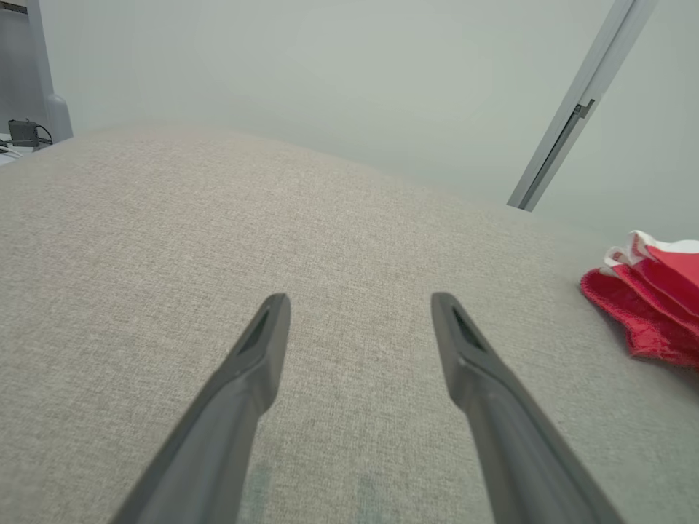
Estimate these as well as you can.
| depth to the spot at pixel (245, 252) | 9.1 inches |
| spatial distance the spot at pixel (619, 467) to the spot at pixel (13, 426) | 10.7 inches |
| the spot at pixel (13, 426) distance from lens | 5.5 inches |
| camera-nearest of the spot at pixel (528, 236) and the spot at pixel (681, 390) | the spot at pixel (681, 390) |
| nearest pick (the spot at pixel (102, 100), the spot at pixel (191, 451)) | the spot at pixel (191, 451) |
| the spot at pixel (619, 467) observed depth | 6.8 inches |
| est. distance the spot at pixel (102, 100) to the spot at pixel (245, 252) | 24.3 inches |
